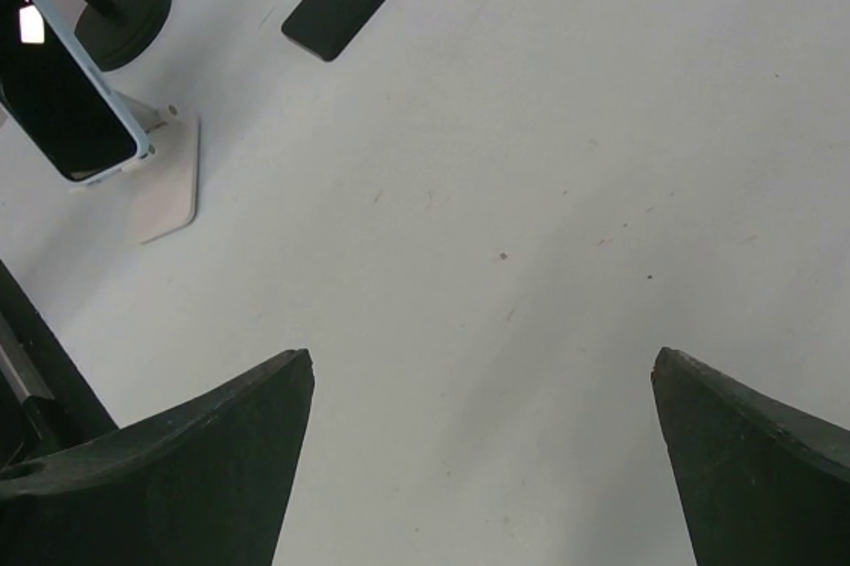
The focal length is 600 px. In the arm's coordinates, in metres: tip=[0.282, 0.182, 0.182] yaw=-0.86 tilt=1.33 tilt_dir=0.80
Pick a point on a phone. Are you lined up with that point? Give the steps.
Phone: at (47, 84)
Going straight down, the gripper lands at: (602, 461)
Error right in the image ~ -0.326 m
Error up in the image ~ 0.244 m
Image right, in the arm's axes = (cos(yaw), sin(yaw)) = (cos(-0.86), sin(-0.86)) = (0.652, -0.758)
Image up, in the arm's axes = (-sin(yaw), cos(yaw)) = (0.758, 0.652)
Move = error right * image right + error up * image up = -0.326 * (0.652, -0.758) + 0.244 * (0.758, 0.652) = (-0.028, 0.406) m
Target = tip + move = (0.282, 0.182) + (-0.028, 0.406) = (0.254, 0.588) m
Distance to move = sqrt((-0.028)**2 + 0.406**2) = 0.407 m
Lined up (within 0.02 m)? 0.407 >= 0.02, so no
